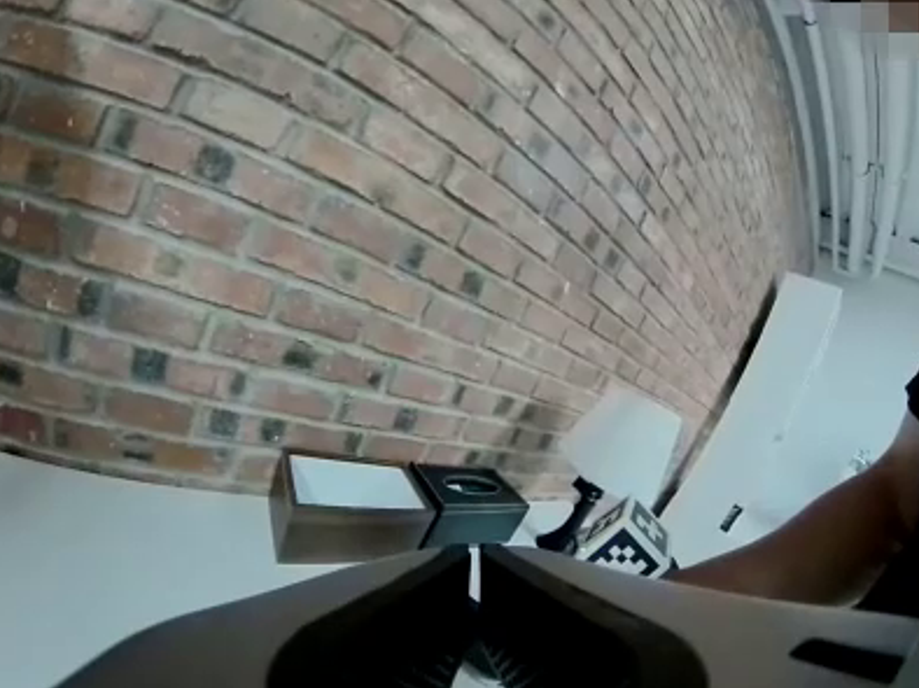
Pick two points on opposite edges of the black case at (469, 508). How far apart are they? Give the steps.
True span: about 13.3 cm
Edge pixels: (467, 466), (472, 541)
Span in the image = sqrt((472 - 467)^2 + (541 - 466)^2) = 75 px
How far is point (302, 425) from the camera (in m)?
0.468
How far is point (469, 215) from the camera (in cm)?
48.1
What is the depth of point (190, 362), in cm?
35.9
